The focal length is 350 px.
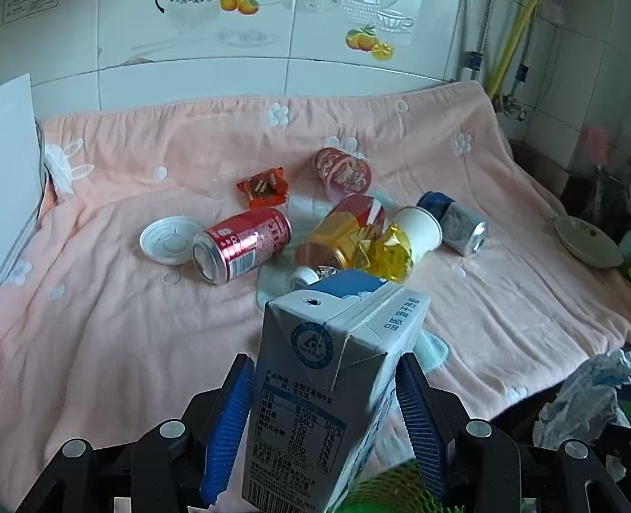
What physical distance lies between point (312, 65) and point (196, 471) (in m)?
0.615

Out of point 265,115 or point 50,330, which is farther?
point 265,115

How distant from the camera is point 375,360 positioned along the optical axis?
0.092 meters

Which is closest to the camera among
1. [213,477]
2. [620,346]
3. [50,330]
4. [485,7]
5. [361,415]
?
[213,477]

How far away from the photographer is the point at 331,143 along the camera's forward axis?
606mm

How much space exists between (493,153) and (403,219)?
1.099 feet

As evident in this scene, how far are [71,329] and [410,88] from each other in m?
0.687

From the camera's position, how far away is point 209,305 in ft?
1.184

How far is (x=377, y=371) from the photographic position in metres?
0.092

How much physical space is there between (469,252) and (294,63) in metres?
0.424

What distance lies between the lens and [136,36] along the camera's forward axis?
41.8 cm

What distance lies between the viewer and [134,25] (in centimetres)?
40.4

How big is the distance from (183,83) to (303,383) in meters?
0.555

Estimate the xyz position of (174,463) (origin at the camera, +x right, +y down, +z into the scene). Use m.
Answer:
(-0.033, 0.047, 0.065)

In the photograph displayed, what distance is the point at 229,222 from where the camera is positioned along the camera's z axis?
38.7 centimetres

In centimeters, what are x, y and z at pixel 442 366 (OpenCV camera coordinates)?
(13.1, 11.3, 33.0)

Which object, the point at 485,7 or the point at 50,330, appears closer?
the point at 50,330

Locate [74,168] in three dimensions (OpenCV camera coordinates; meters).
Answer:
(-0.409, -0.154, 0.471)

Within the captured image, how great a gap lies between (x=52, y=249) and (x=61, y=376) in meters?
0.196

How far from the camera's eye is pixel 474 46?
0.580 metres

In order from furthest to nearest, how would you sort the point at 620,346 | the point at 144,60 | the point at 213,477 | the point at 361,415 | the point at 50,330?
the point at 144,60
the point at 620,346
the point at 50,330
the point at 361,415
the point at 213,477

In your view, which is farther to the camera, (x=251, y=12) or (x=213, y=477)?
(x=251, y=12)

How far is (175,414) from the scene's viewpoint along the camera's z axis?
0.831 ft
